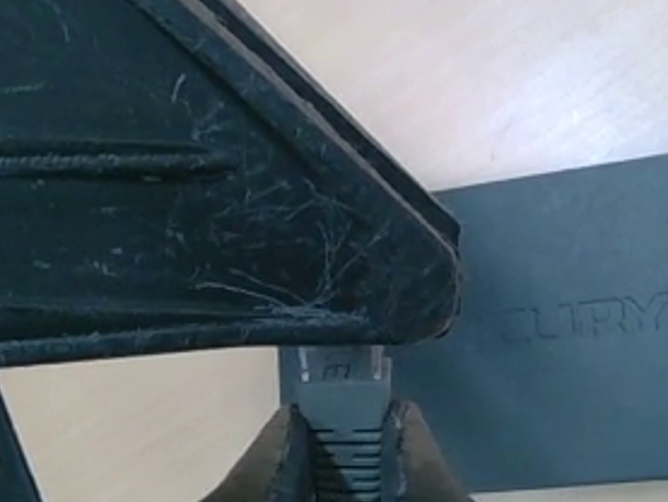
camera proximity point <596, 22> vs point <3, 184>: point <3, 184>
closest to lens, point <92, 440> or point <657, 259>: point <657, 259>
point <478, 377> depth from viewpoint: 29.7 cm
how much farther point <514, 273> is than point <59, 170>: 19.4 cm
